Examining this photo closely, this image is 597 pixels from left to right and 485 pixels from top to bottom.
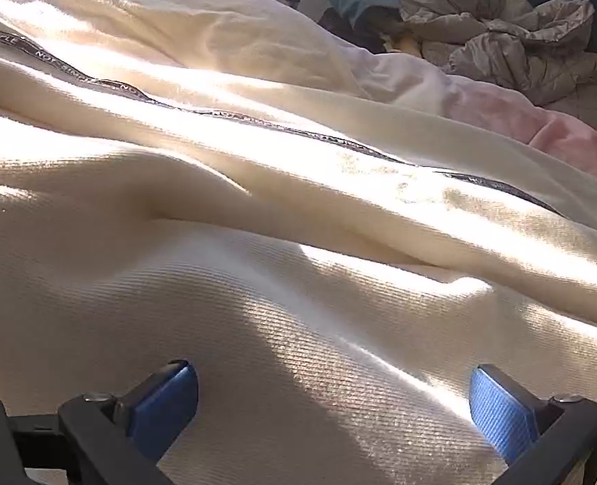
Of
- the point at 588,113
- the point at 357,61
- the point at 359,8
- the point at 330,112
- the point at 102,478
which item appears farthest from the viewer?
the point at 359,8

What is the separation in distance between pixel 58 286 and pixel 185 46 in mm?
288

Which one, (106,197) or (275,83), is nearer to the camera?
(106,197)

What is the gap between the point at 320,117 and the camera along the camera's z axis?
357 millimetres

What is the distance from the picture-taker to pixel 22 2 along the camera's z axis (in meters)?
0.36

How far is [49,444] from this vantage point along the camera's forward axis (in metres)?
0.09

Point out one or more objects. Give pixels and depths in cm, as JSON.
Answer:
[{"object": "cream garment", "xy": [129, 212], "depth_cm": 17.7}]

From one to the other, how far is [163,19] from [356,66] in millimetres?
178

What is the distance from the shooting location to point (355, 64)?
45.8 cm

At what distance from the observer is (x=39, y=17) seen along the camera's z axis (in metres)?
0.35

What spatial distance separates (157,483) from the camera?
7.0 centimetres

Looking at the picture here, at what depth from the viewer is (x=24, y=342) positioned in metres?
0.14

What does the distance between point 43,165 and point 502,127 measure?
0.41 metres

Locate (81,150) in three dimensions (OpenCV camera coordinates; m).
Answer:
(-0.077, -0.032, 0.172)

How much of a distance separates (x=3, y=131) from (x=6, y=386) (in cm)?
9.4

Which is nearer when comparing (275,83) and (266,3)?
(275,83)

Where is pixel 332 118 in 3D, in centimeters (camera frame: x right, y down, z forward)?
(2.3, -8.6, 35.8)

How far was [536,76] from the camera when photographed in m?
1.06
